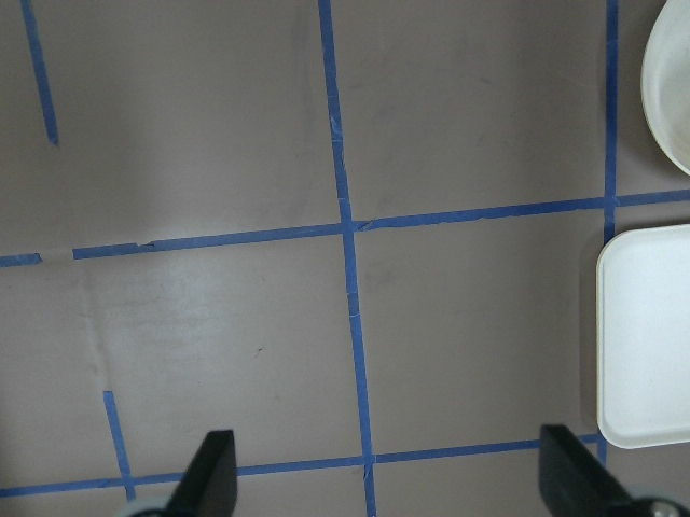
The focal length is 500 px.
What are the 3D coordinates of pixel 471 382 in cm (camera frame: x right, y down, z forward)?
(12.2, 12.2, 49.2)

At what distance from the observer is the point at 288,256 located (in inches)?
18.13

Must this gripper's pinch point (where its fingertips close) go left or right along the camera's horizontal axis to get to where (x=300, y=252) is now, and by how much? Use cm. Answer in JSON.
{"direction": "left", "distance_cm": 5.5}

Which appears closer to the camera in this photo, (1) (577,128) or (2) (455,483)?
(1) (577,128)

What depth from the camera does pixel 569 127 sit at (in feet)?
1.433

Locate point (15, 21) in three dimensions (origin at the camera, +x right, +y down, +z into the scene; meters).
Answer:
(-0.275, -0.197, 0.412)

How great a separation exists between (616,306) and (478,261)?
5.51 inches

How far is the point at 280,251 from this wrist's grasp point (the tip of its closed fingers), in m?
0.314

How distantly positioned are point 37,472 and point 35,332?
0.155 metres

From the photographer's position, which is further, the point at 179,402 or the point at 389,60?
the point at 179,402

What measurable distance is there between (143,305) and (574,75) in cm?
43.5

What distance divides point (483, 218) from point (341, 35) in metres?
0.201

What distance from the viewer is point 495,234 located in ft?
1.502

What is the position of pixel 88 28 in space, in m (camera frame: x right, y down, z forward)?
(-0.214, -0.191, 0.414)

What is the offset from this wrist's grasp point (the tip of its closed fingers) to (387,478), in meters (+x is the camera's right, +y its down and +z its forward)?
(0.030, 0.169, 0.355)

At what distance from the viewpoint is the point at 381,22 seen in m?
0.415

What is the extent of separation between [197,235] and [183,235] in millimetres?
13

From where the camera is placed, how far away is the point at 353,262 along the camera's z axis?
46.2 cm

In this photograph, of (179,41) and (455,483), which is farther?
(455,483)

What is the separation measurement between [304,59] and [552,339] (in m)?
0.344

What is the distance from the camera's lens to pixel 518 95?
43.0 centimetres

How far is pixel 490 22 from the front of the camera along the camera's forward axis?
16.39 inches

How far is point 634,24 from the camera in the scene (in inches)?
16.44

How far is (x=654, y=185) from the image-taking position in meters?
0.449

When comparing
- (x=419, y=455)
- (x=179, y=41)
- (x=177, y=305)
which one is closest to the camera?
(x=179, y=41)

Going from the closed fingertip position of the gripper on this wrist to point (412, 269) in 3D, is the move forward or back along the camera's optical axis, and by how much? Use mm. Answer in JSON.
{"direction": "forward", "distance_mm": 305}

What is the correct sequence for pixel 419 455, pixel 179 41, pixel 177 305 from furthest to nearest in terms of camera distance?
pixel 419 455 → pixel 177 305 → pixel 179 41
